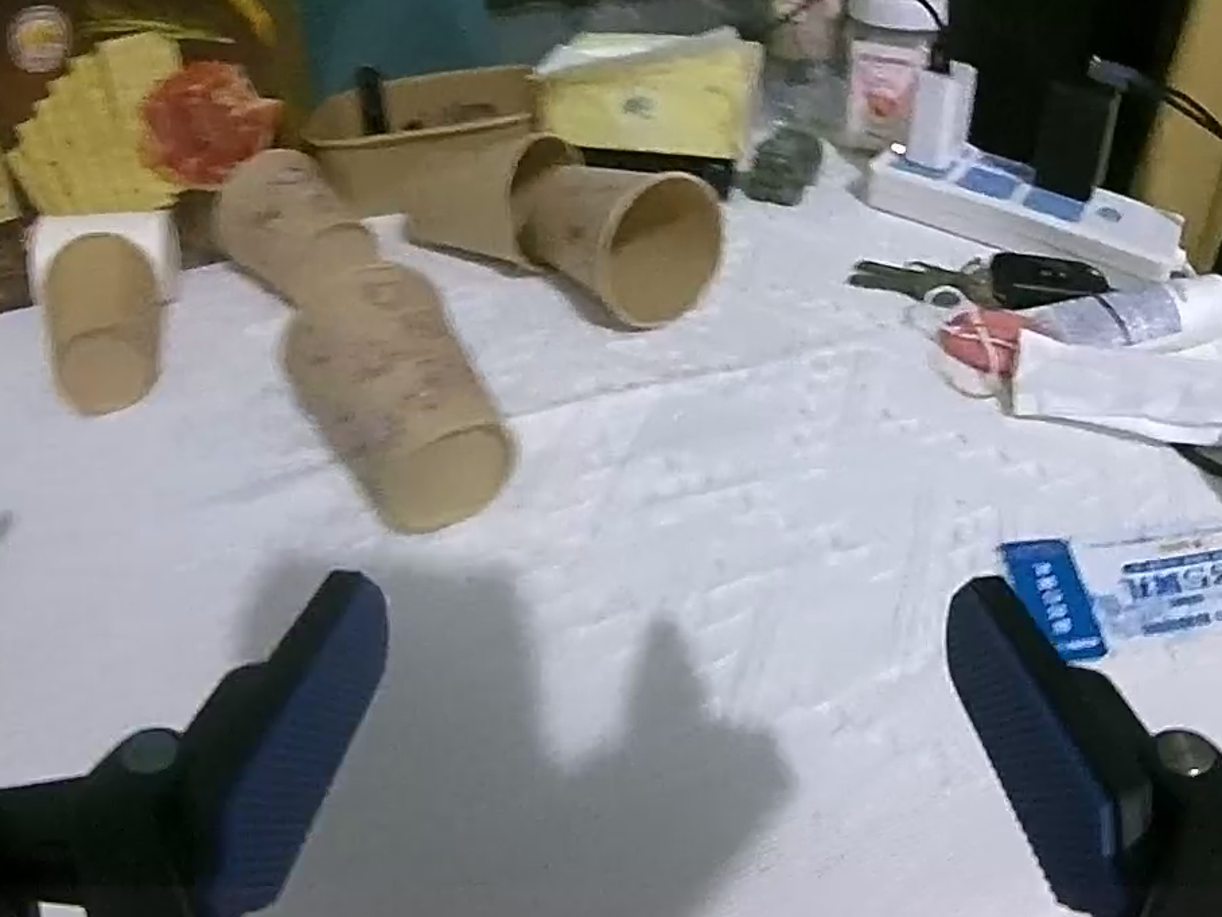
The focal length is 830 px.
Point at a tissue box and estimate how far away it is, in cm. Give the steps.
Position in the image: (650, 94)
Edges: (539, 80), (755, 98)
Apparent size = √((755 − 539)² + (98 − 80)²) = 217 px
Physical size ≈ 12.7 cm
Depth = focal length × physical size ÷ apparent size = 830 × 12.7 ÷ 217 = 48.6 cm
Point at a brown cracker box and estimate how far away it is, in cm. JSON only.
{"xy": [72, 101], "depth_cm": 38.3}
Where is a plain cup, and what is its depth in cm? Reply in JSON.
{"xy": [105, 330], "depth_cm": 33.4}
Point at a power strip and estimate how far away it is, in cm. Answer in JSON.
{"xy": [1027, 209], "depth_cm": 42.7}
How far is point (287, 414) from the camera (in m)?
0.353
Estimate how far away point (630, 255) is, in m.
0.399
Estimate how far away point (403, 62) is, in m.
0.545
